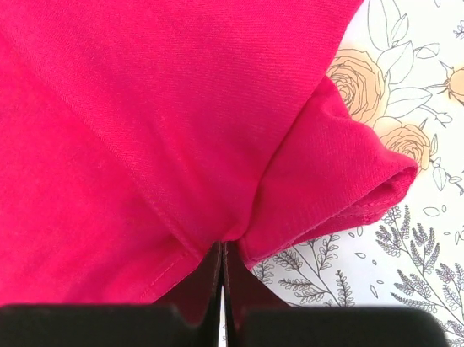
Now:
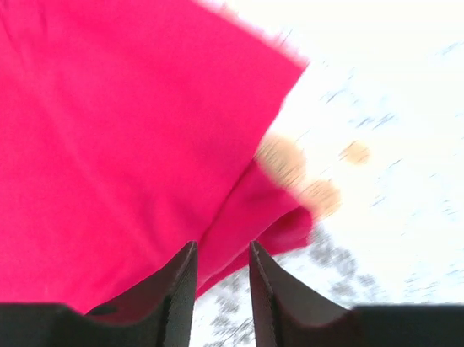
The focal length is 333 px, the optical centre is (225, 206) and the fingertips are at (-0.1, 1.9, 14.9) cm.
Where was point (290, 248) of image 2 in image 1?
[353, 225]
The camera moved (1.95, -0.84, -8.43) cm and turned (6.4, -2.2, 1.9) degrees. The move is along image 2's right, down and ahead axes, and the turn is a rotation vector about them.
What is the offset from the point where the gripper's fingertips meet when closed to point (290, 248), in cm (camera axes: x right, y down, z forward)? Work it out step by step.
In image 1: (353, 225)
Lens distortion: small
Without the rotation = (353, 225) rotated by (-6.4, 2.2, -1.9) degrees = (371, 259)
Disparity in x = 371 - 290 = 81 px
Pixels from centre = 371 - 225 = 146 px
Depth = (focal length * move right - pixels from centre * move ahead) / disparity = (333 * 1.95 - 146 * (-8.43)) / 81 = (649.35 - (-1230.78)) / 81 = 1880.13 / 81 = 23.2 cm
Right of the camera = (x - centre x) * depth / focal length = (290 - 225) * 23.2 / 333 = 4.5 cm
Down from the camera = (y - centre y) * depth / focal length = (248 - 206) * 23.2 / 333 = 2.9 cm
From the fingertips = (right, down, depth) - fingertips = (4.5, 2.9, 23.2) - (-0.1, 1.9, 14.9) = (4.6, 1.0, 8.3) cm
Would closing now pinch that exact spot? no
